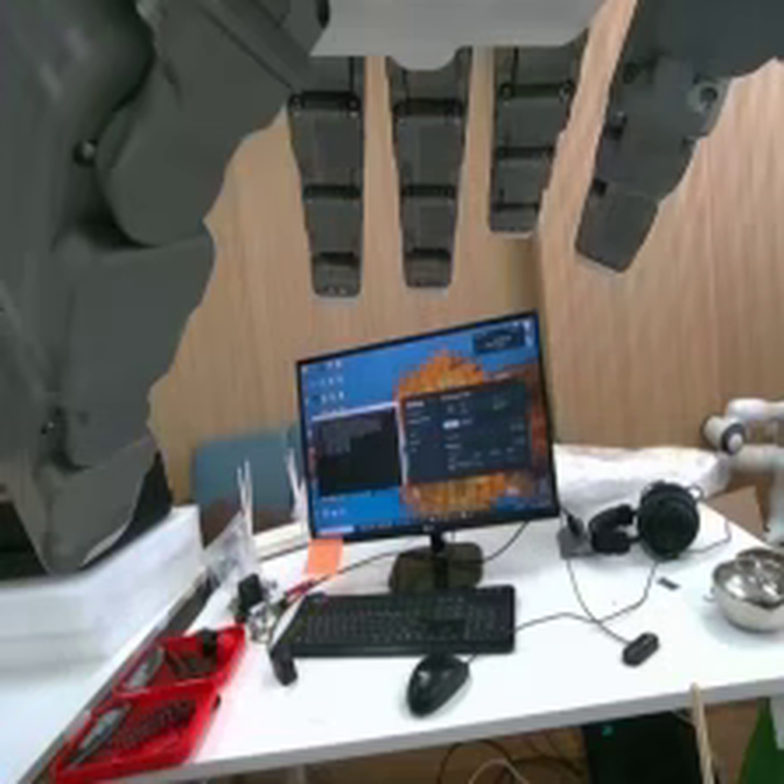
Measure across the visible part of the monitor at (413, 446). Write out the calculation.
Real size ≈ 53.1 cm
Edges: (306, 458), (546, 432)
Size in the image = √((546 − 306)² + (458 − 432)²) = 241 px
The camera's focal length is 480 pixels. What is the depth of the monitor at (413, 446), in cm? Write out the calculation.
Depth = focal length × real size / size in the image = 480 × 53.1 / 241 = 105.8 cm
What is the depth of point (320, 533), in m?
1.09
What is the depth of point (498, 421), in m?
1.01
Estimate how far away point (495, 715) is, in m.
0.67
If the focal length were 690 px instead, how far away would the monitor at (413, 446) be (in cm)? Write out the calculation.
Depth = focal length × real size / size in the image = 690 × 53.1 / 241 = 152.0 cm
